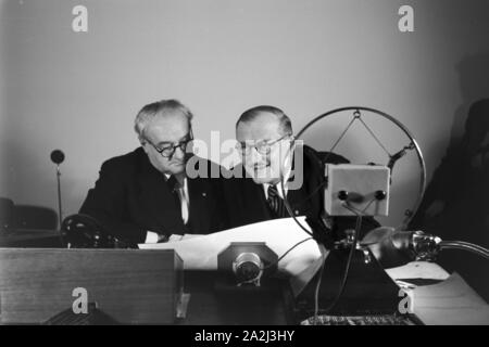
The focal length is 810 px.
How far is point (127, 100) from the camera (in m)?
2.337
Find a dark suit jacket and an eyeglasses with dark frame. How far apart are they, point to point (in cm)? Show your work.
Dark suit jacket: at (298, 198), depth ≈ 229.1 cm
Eyeglasses with dark frame: at (259, 145), depth ≈ 232.9 cm
Gap in the image plane ≈ 18.7 cm
Depth gap = 232.9 − 229.1 = 3.8 cm
Straight-line distance = √(gap in the image plane² + depth gap²) = √(18.7² + 3.8²) = 19.1 cm
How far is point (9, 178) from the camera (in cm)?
237.5
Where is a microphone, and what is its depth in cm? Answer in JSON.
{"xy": [58, 161], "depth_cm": 235.5}
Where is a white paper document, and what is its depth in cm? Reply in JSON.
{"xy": [250, 232], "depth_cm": 233.5}
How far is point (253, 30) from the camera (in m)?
2.329
